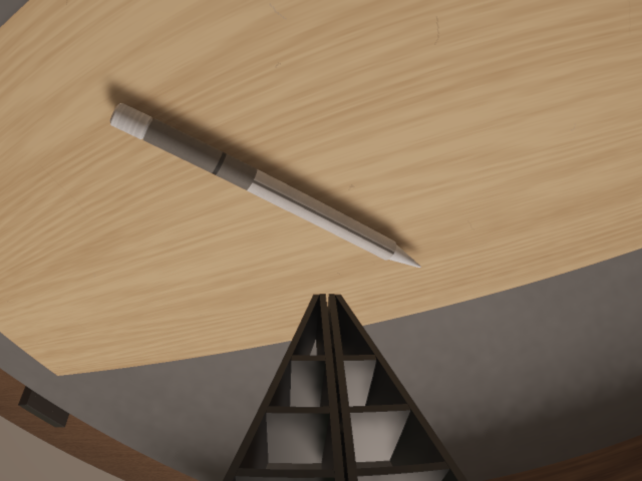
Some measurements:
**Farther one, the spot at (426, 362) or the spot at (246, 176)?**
The spot at (426, 362).

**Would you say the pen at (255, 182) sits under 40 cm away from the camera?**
Yes.

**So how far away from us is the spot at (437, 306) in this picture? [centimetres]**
About 22.1 cm.

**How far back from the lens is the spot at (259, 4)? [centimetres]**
About 11.9 cm.

